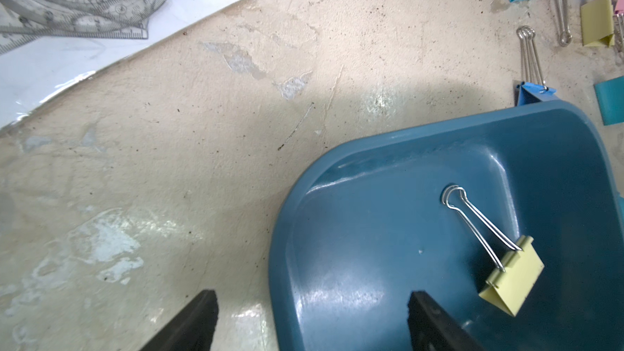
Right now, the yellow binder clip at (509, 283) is 17.1 centimeters from the gripper tips.
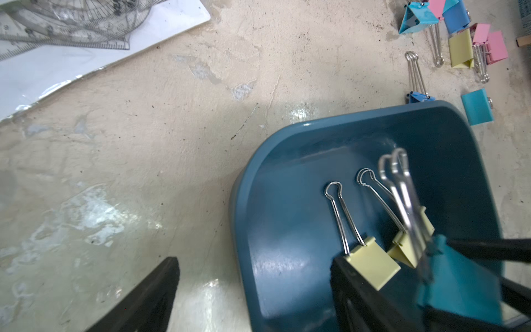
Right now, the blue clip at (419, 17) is 33.7 centimeters from the gripper tips.
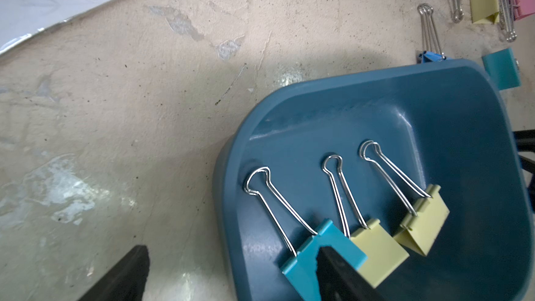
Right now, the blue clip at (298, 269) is 7.2 centimeters from the gripper tips.
